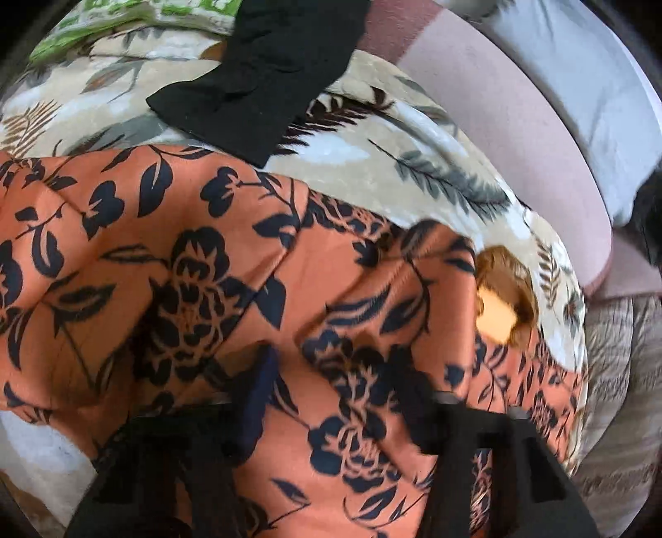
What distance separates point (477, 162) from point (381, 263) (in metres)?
0.240

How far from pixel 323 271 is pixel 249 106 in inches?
5.40

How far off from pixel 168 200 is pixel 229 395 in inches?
3.84

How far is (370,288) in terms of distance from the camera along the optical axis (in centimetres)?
13.9

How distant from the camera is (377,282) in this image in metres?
0.140

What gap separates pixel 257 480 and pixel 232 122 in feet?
0.704

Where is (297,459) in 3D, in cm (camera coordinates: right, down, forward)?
(-1.6, 8.4, 10.2)

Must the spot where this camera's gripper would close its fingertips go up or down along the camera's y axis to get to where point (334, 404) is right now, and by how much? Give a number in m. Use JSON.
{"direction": "down", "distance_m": 0.026}

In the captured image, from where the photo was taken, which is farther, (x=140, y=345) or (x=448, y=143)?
(x=448, y=143)

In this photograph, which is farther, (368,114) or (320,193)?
(368,114)

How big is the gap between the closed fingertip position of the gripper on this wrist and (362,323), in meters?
0.023

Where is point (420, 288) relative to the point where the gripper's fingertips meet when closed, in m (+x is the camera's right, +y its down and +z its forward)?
(0.049, -0.033, 0.000)

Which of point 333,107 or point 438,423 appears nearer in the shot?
point 438,423

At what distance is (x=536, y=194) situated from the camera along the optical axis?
29.7cm

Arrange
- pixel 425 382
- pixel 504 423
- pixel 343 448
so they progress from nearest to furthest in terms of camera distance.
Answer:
pixel 504 423, pixel 425 382, pixel 343 448

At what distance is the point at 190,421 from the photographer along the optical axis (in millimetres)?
64

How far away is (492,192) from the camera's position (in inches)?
10.24

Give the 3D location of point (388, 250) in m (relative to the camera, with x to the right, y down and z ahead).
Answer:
(0.036, -0.021, 0.156)

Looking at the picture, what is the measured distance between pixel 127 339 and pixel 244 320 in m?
0.057

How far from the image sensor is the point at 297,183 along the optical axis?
0.468ft

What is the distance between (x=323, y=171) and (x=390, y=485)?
0.218 m

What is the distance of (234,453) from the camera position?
0.201 feet

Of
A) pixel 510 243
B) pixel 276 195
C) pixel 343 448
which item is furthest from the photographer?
pixel 510 243

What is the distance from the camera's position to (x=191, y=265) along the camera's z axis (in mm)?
106

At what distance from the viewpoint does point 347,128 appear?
205 millimetres

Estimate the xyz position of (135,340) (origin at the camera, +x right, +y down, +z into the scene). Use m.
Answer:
(-0.084, 0.024, 0.084)

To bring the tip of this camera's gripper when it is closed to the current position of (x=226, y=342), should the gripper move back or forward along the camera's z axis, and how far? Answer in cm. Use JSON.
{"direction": "back", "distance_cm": 2.4}
